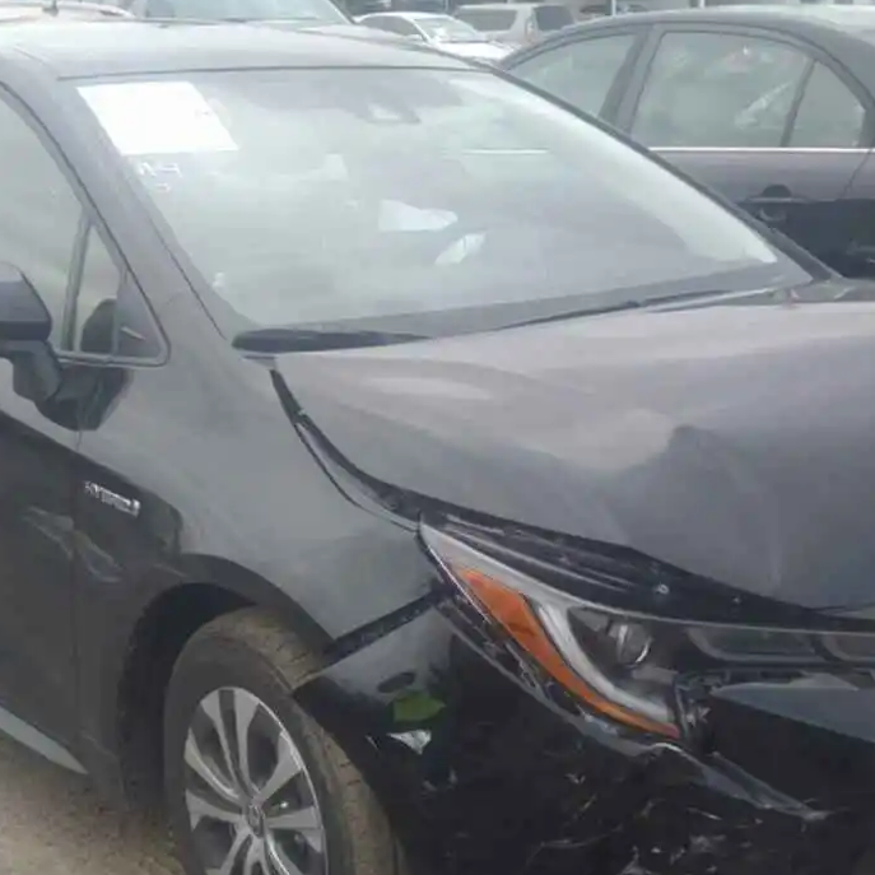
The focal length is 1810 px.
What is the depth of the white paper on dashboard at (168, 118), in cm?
362.7
